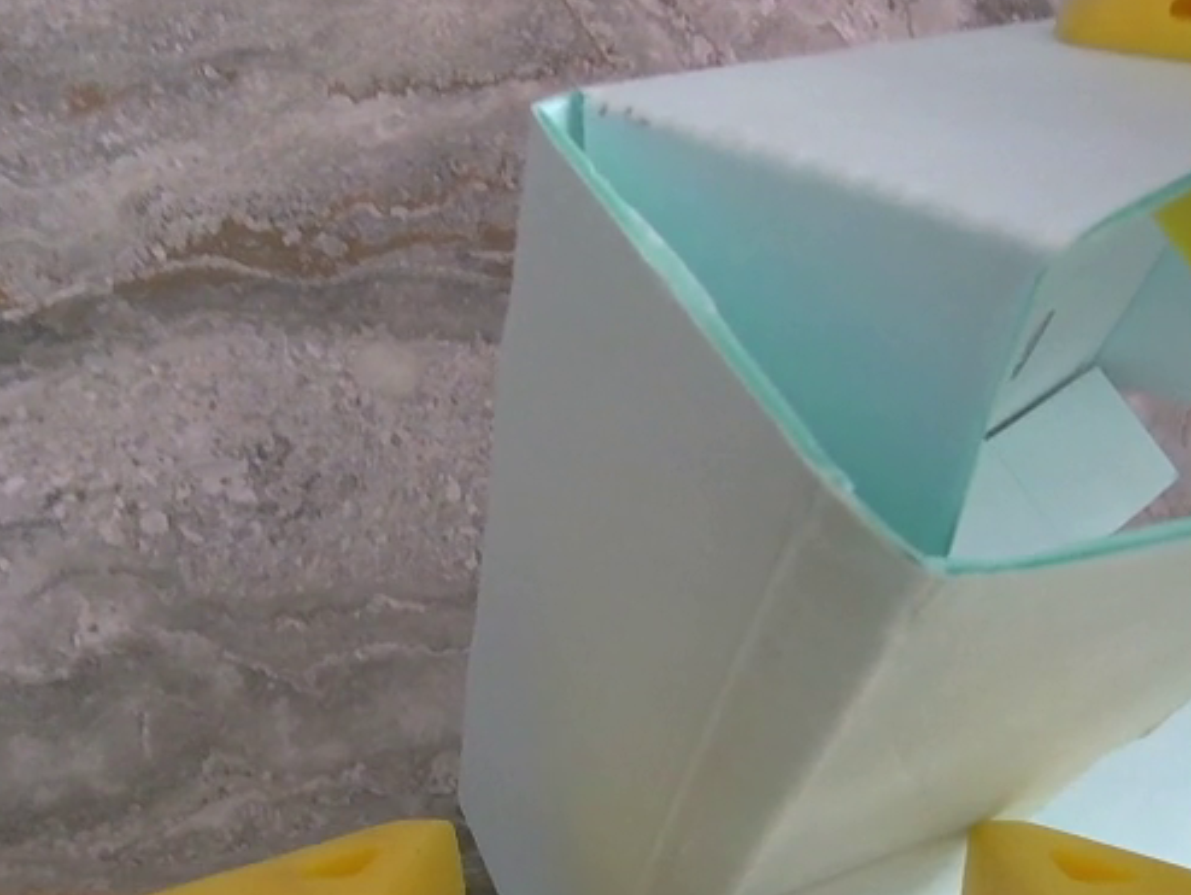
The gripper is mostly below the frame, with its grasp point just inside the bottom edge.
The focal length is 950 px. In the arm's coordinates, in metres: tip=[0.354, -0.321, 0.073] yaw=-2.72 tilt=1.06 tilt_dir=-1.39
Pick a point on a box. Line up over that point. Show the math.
Box: at (640, 662)
Spot straight below the gripper: (712, 873)
Gap right in the image ≈ -0.016 m
Gap up in the image ≈ 0.011 m
Image right, in the arm's axes = (cos(yaw), sin(yaw)) = (cos(-2.72), sin(-2.72)) = (-0.912, -0.409)
Image up, in the arm's axes = (-sin(yaw), cos(yaw)) = (0.409, -0.912)
Move = gap right * image right + gap up * image up = -0.016 * (-0.912, -0.409) + 0.011 * (0.409, -0.912) = (0.019, -0.003) m
New position = tip + move = (0.354, -0.321) + (0.019, -0.003) = (0.373, -0.324) m
Distance to move = sqrt(0.019^2 + (-0.003)^2) = 0.019 m
Already lined up (within 0.02 m)? 0.019 < 0.02, so yes
